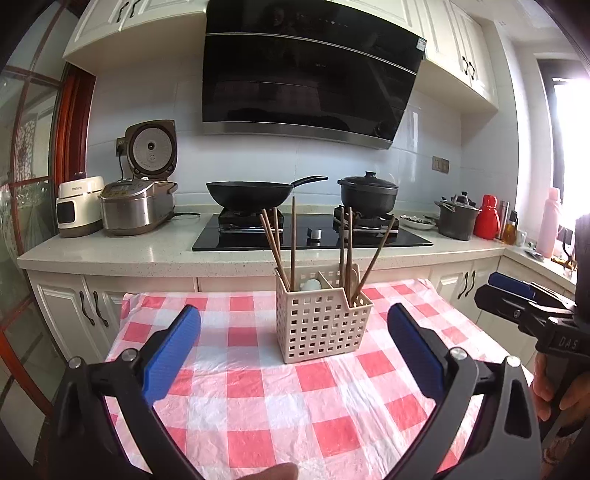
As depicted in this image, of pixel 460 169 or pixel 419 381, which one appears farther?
pixel 460 169

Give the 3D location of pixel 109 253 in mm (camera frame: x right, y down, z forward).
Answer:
(-527, 31, 493)

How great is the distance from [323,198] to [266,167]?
0.334 meters

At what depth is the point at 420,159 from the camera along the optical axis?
119.6 cm

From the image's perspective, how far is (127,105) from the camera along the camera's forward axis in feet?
2.503

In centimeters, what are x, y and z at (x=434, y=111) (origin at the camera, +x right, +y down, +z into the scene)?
(92.6, -86.6, 110.7)

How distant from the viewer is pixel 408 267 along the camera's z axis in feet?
2.132

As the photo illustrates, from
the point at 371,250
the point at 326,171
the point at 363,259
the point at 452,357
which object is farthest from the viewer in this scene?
the point at 326,171

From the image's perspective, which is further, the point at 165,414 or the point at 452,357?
the point at 165,414

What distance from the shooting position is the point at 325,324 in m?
0.334

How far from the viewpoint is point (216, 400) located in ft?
0.858

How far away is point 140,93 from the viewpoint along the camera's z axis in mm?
761

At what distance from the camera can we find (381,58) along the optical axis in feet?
2.196

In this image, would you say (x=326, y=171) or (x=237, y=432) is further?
(x=326, y=171)

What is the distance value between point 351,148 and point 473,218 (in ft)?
2.312

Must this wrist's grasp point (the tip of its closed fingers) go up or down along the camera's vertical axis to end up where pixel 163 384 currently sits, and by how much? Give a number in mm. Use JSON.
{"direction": "down", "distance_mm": 22}

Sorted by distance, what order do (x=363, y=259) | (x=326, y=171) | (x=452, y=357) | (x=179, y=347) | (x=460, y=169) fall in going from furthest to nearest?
(x=460, y=169)
(x=326, y=171)
(x=363, y=259)
(x=179, y=347)
(x=452, y=357)

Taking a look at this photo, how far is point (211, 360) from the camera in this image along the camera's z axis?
337 millimetres

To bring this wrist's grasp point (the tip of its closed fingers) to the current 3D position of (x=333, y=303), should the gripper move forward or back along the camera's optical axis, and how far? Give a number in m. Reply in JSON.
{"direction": "forward", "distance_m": 0.191}

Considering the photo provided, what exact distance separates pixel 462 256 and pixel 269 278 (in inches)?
28.34

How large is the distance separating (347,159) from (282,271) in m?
0.938

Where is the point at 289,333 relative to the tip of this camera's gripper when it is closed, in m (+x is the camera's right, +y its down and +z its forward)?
(-0.007, 0.100, 0.192)

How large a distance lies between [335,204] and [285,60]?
0.753m

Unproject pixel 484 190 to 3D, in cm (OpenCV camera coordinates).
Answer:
(126.1, -35.0, 108.9)

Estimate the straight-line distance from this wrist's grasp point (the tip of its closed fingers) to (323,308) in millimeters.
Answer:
204

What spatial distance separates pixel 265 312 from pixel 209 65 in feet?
2.872

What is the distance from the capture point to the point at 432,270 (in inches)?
27.49
